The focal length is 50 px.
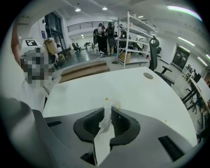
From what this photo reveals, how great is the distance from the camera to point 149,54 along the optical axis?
204.4 cm

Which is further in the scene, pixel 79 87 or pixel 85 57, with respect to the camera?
pixel 85 57

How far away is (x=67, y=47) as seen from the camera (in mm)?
3542

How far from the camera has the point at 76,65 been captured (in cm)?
181.4

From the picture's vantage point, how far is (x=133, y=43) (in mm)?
1936

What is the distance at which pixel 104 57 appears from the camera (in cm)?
204.3

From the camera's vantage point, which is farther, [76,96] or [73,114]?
[76,96]

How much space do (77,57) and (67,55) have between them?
7.835 feet

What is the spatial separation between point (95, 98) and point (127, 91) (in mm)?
106

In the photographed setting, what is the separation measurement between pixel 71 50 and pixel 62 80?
3.91 metres

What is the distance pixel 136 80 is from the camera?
0.635ft

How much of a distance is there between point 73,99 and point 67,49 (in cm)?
574.0

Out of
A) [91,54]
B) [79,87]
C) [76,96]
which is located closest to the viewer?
[76,96]

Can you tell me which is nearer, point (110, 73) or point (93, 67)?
point (110, 73)

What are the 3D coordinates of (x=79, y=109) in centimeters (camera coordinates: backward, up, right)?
(-12.8, -7.3, -7.3)

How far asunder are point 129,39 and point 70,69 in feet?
7.59

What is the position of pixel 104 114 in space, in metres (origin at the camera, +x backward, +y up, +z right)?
(-0.100, -0.067, -0.001)

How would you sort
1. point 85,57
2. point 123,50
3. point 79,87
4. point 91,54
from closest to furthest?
point 79,87 < point 123,50 < point 85,57 < point 91,54

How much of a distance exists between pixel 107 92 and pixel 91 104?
63mm

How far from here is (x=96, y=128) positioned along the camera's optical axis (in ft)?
0.25

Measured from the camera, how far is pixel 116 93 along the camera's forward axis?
159 mm

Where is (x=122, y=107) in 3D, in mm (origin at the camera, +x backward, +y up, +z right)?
(-123, -65, 46)

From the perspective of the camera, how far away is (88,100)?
14.6 cm
